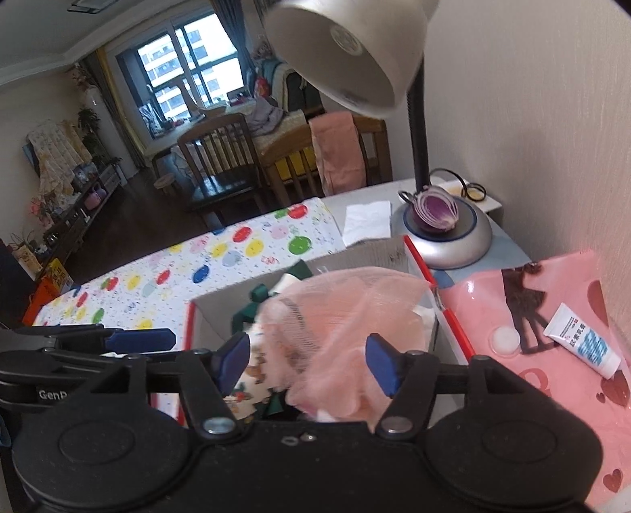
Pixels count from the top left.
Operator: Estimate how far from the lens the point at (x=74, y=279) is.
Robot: Around 228 centimeters
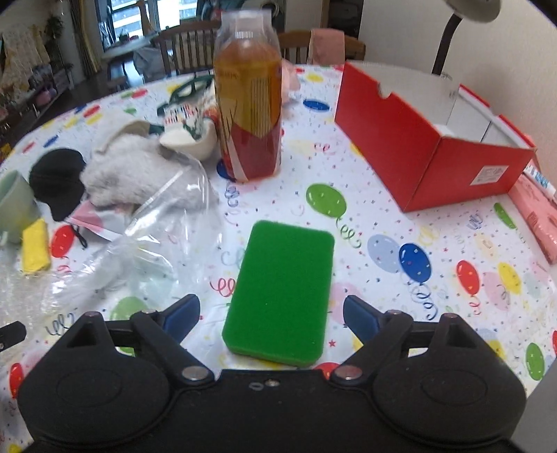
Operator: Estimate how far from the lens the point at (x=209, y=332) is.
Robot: Around 19 centimeters
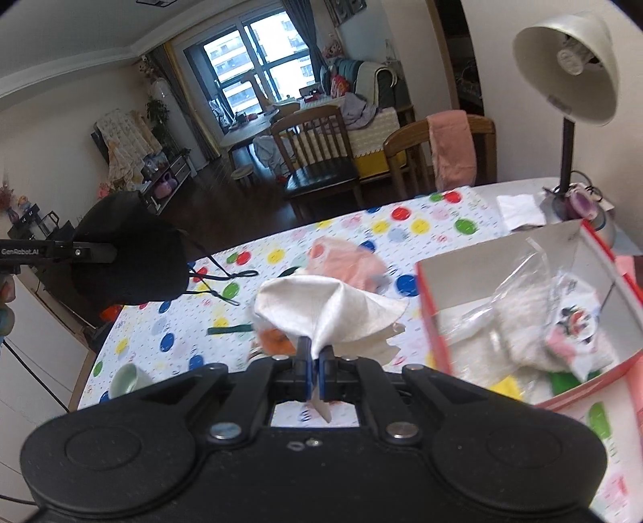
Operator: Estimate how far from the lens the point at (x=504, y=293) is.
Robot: Around 34 centimeters
